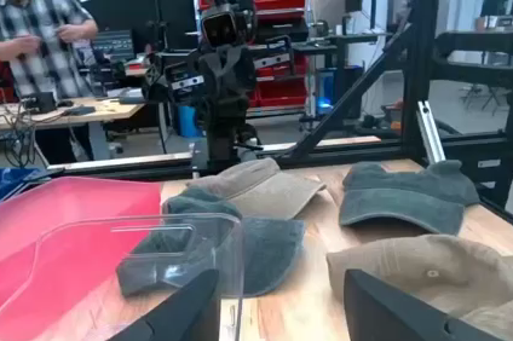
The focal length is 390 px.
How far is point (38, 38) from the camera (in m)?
2.167
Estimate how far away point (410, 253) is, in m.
0.341
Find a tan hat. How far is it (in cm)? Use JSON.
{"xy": [271, 194], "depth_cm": 56.4}
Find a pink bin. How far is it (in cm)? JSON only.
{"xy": [7, 265], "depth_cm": 49.6}
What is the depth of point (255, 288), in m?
0.410
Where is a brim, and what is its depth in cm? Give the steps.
Position in the image: (408, 206)
Opposite edges: (341, 205), (462, 215)
Size in pixels = √((462 − 341)² + (215 − 205)²) = 121 px
Physical size ≈ 15.2 cm
Depth = focal length × physical size ÷ size in pixels = 390 × 15.2 ÷ 121 = 49.0 cm
